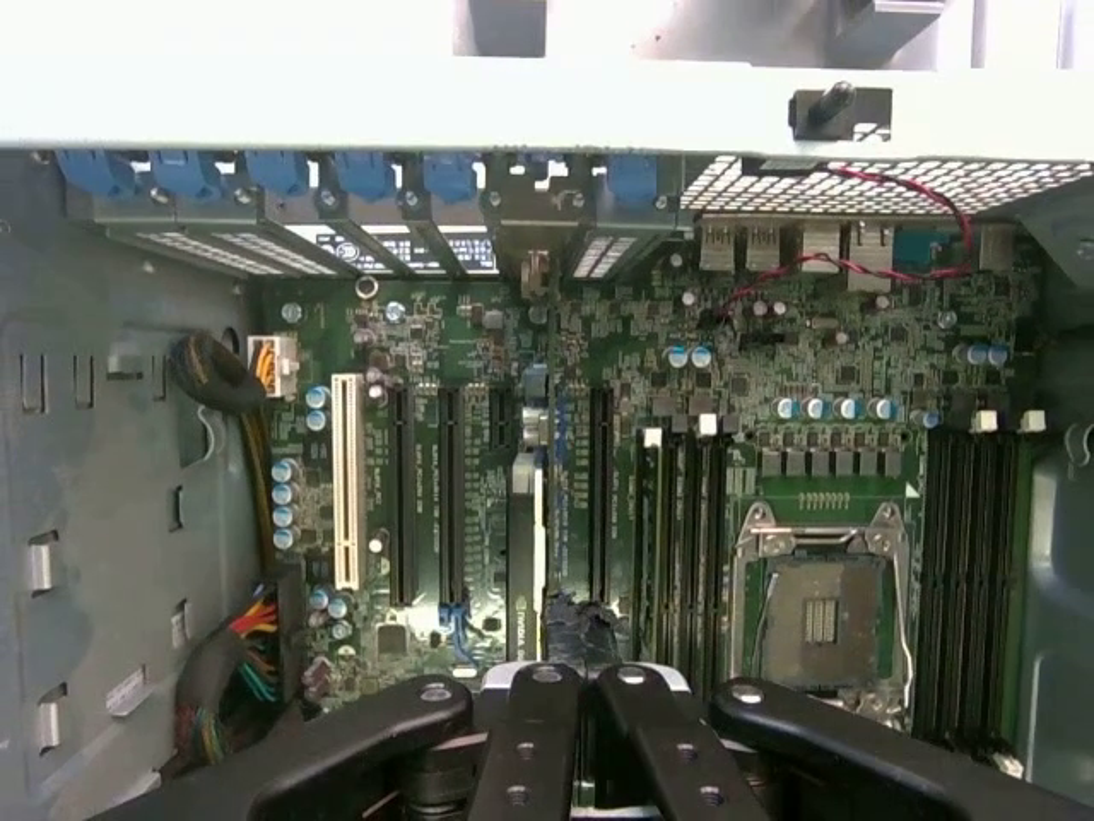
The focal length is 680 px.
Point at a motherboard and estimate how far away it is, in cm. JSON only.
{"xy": [506, 418], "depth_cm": 27.4}
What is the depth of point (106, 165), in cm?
14.8
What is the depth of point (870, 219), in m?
0.242
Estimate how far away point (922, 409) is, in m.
0.281
